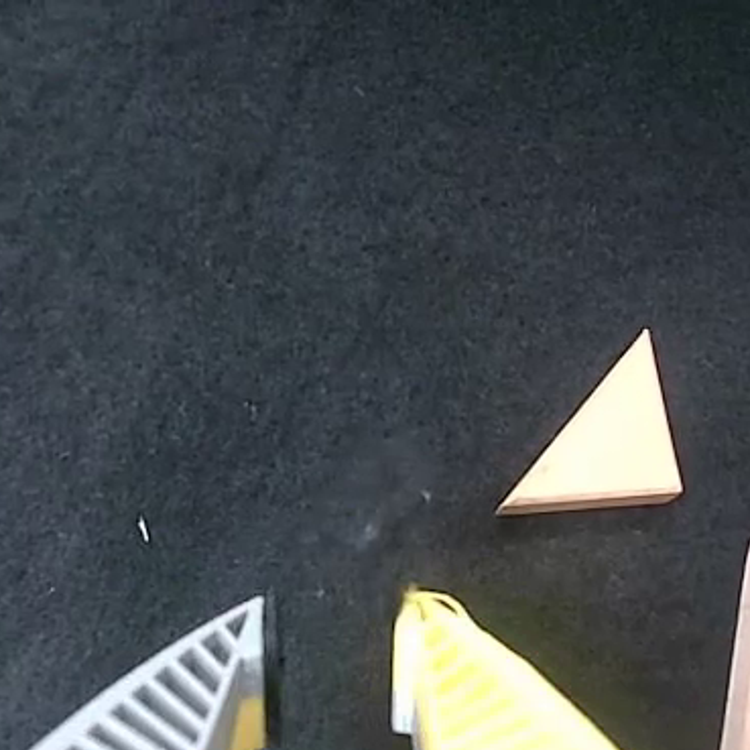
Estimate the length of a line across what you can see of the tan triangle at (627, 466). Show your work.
Physical span: about 2.4 cm
Edges: (570, 420), (669, 501)
Apparent span = sqrt((669 - 570)^2 + (501 - 420)^2) = 128 px
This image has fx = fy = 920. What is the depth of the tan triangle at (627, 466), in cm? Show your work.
Depth = focal length * physical span / apparent span = 920 * 2.4 / 128 = 17.2 cm
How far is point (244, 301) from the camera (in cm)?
18.8
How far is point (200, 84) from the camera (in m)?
0.204
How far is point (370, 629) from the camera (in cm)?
17.1
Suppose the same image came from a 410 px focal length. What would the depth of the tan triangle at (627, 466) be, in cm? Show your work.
Depth = focal length * physical span / apparent span = 410 * 2.4 / 128 = 7.7 cm
